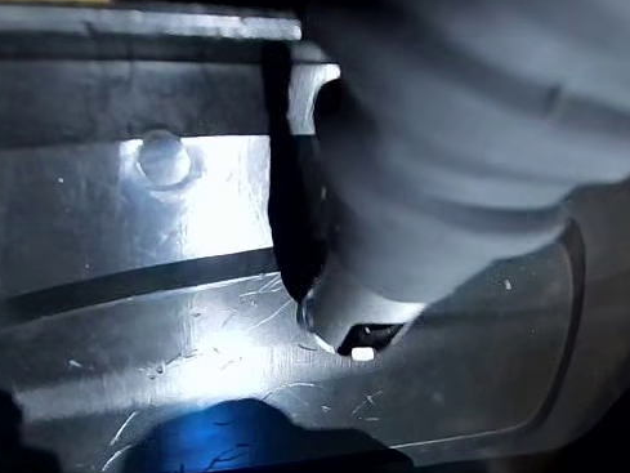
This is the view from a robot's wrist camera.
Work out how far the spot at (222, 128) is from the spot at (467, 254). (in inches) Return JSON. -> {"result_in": 2.7}
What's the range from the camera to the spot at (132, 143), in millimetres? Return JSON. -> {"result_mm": 101}
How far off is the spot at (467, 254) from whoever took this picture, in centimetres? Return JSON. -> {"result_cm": 8.0}
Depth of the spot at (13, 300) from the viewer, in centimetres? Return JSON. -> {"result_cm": 10.3}
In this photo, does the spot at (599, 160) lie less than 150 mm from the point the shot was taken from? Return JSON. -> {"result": true}
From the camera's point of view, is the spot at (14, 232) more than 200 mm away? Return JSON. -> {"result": false}
